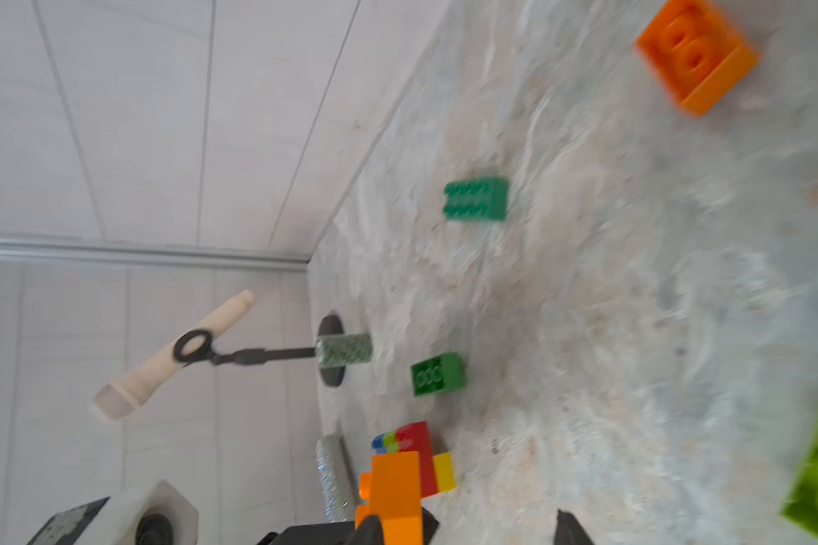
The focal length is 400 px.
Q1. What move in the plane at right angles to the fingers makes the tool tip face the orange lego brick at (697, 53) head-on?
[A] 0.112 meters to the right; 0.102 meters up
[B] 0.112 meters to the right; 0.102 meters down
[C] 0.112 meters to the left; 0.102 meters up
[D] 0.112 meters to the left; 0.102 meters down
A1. [A]

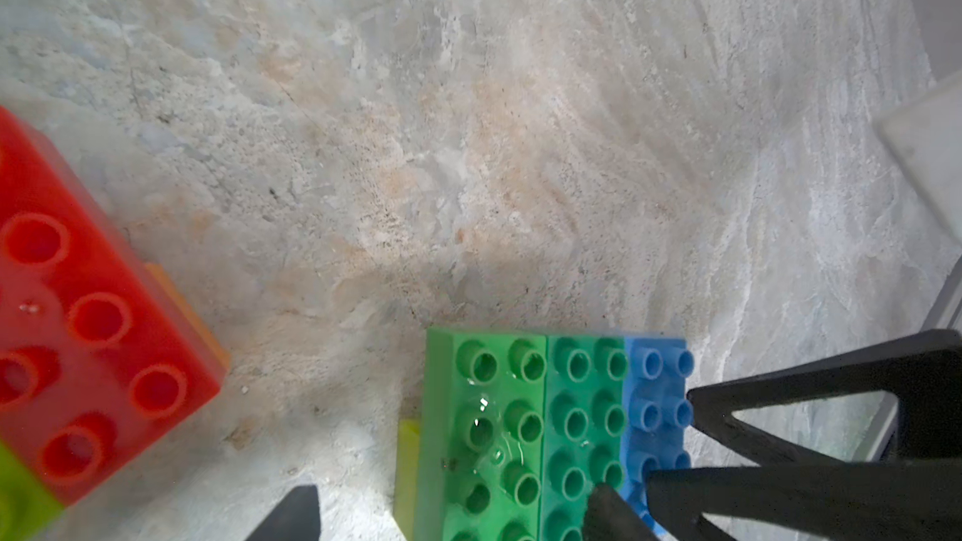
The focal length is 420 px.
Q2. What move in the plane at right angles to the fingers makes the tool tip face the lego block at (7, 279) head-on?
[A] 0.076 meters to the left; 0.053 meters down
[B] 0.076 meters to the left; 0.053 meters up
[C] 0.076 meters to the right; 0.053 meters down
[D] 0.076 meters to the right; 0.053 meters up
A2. [B]

